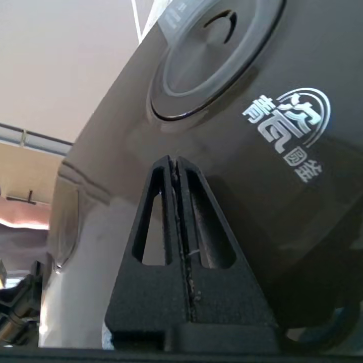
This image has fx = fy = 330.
1. Distance of the point at column 199, row 151 from the lens?
Approx. 0.147 m.
2. Camera distance of the point at column 188, row 131?
Approx. 0.158 m.
3. Please tell me the depth of the point at column 189, row 106 as seen from the camera.
Approx. 0.162 m.
4. Do you think the point at column 218, row 148 or the point at column 180, row 105 is closer to the camera?
The point at column 218, row 148.
